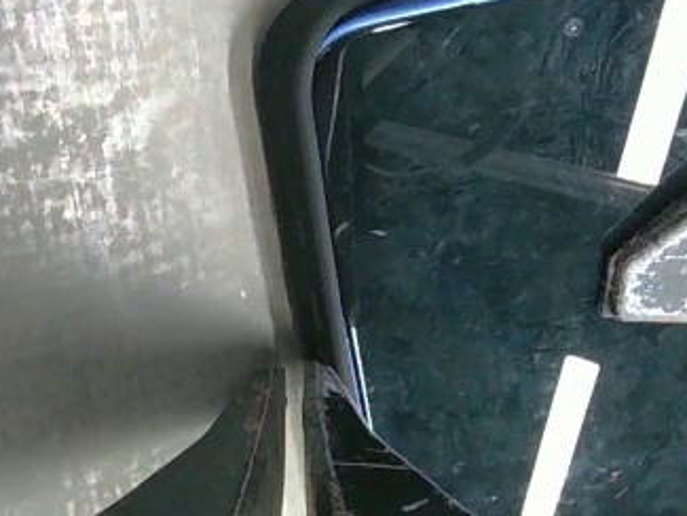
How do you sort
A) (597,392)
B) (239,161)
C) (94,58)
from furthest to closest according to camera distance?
1. (597,392)
2. (239,161)
3. (94,58)

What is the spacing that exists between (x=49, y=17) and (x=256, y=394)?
6.1cm

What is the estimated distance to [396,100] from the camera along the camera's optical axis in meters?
0.131

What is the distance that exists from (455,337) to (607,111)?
4.6cm

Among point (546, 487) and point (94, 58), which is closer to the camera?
point (94, 58)

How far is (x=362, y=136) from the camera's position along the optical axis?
0.430 feet

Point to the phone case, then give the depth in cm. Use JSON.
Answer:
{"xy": [284, 134], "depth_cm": 12.8}

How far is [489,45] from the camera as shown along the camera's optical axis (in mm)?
133

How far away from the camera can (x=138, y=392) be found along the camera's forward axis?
5.16 inches

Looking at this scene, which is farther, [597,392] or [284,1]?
[597,392]

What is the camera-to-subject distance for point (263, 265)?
0.462 feet

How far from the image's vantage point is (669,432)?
0.174 m

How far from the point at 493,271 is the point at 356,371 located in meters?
0.030

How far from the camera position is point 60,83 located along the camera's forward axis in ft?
0.353

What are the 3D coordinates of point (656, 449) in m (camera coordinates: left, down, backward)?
(-0.065, 0.040, -0.176)

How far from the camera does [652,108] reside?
0.140 meters

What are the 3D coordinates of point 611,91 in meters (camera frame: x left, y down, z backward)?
(-0.044, -0.027, -0.139)

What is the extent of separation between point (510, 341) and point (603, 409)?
0.092 ft
